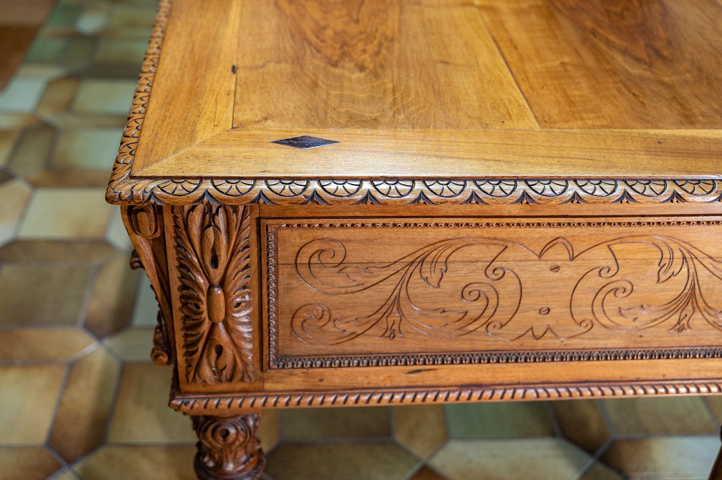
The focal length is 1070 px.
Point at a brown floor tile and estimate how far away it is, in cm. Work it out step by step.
Position in the image: (84, 405)
Opposite edges: (65, 461), (103, 349)
Size in the image = sqrt((103 - 65)**2 + (461 - 349)**2) = 118 px
True size ~ 19.0 cm
Depth = focal length * true size / size in the image = 1070 * 19.0 / 118 = 172.3 cm
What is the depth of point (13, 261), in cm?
201.3
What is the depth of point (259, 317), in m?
1.345
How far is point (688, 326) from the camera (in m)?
1.403
